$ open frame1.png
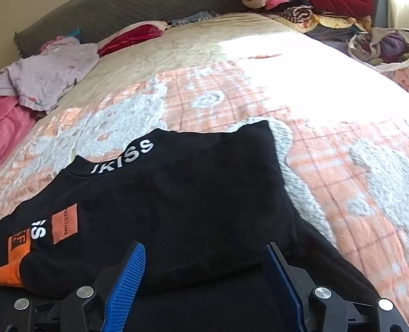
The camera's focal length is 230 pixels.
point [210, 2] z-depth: 153.1cm
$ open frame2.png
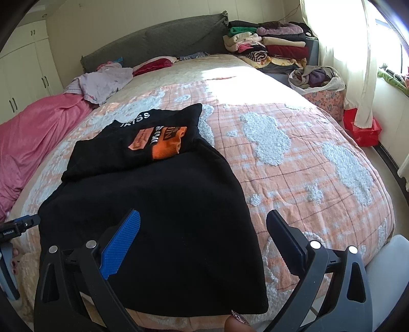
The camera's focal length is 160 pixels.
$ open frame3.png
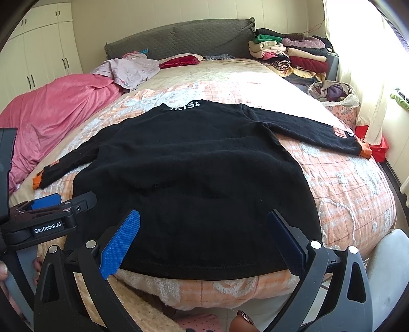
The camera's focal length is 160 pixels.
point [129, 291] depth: 20.5cm
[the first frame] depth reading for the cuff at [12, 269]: 17.8cm
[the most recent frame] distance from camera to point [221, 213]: 20.8cm
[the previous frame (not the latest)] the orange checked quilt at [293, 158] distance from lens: 23.3cm
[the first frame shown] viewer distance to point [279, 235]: 16.5cm
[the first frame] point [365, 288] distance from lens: 11.2cm
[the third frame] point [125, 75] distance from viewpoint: 85.0cm
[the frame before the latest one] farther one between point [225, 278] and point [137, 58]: Point [137, 58]
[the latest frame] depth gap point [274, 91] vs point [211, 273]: 39.8cm
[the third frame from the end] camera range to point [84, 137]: 41.3cm
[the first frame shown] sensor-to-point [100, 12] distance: 150.1cm
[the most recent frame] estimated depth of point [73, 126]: 56.8cm
